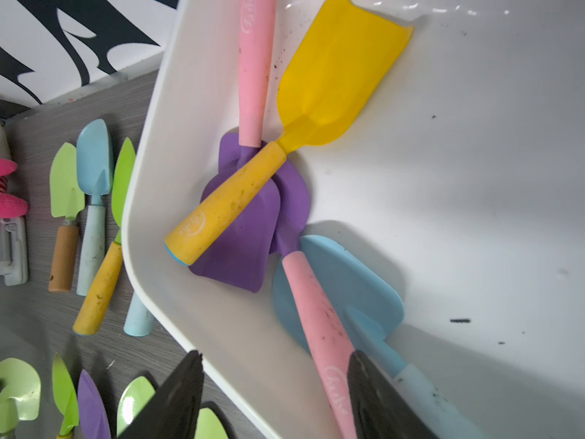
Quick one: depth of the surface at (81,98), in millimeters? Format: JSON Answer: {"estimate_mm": 338}
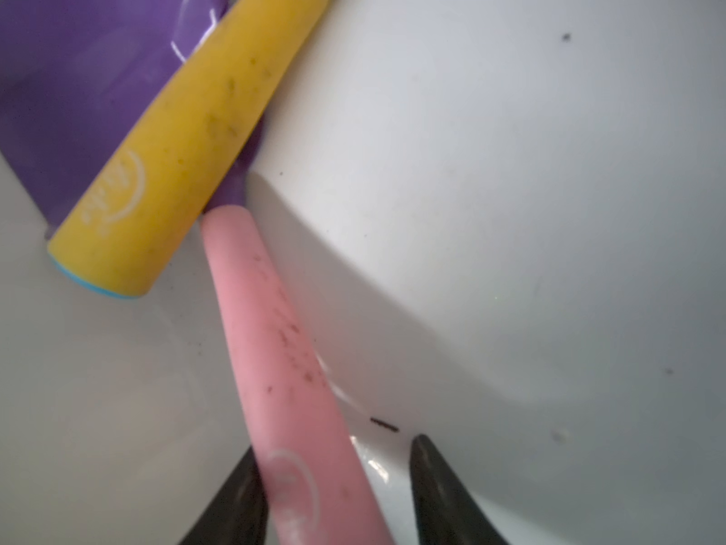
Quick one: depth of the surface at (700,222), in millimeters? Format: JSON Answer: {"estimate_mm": 77}
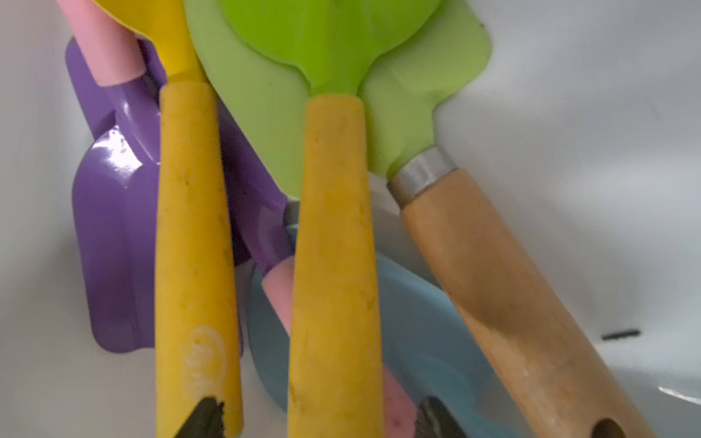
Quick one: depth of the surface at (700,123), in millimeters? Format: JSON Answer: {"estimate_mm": 111}
